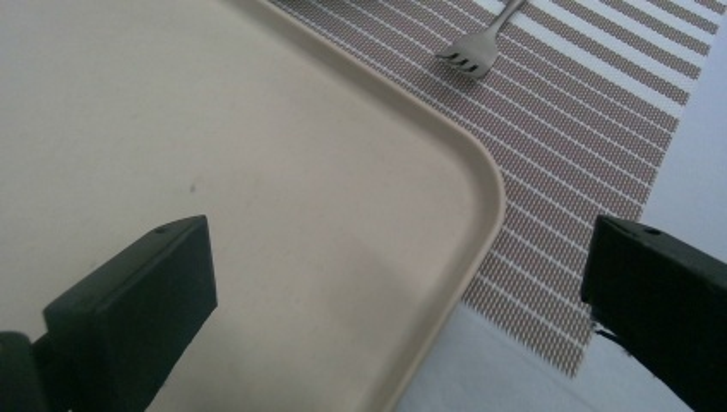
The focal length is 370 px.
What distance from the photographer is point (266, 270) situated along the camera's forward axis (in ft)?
0.465

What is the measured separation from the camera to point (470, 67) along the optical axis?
0.622 ft

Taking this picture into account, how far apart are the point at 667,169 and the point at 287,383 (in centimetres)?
20.4

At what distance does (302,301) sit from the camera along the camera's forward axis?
0.139 meters

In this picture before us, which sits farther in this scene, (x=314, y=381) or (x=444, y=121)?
(x=444, y=121)

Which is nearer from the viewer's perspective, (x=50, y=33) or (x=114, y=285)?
(x=114, y=285)

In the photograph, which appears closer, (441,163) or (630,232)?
(630,232)

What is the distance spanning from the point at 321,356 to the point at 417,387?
3.7 cm

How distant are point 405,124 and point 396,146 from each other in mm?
12

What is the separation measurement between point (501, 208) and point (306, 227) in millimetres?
78

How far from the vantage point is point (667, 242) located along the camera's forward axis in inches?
2.99

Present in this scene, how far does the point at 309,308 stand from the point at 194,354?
0.042 meters

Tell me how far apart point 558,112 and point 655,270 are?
0.138 m

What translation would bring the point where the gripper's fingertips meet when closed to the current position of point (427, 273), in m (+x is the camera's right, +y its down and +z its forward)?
(0.017, 0.020, 0.035)

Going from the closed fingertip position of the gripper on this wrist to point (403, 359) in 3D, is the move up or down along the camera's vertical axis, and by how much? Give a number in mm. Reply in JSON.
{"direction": "down", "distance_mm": 47}

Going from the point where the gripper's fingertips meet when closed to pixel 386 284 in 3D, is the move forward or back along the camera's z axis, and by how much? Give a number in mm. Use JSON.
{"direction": "forward", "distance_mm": 32}

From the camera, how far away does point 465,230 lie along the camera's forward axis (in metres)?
0.155

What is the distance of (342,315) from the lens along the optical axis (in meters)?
0.139

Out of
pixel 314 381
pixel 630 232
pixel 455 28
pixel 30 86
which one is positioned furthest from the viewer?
pixel 455 28

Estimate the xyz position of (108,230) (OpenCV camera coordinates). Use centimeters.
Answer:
(-9.6, 1.0, 14.0)

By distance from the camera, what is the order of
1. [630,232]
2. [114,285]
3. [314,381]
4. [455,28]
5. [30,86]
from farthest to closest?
[455,28] > [30,86] > [314,381] > [630,232] > [114,285]

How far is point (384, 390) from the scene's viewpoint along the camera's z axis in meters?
0.127

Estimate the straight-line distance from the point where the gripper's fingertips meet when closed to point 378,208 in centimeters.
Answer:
4.3

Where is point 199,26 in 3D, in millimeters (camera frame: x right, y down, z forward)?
(-79, -87, 180)

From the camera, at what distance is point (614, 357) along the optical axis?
147 mm

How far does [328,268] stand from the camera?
0.144m

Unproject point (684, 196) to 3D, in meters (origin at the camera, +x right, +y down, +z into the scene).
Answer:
(0.157, -0.004, 0.180)
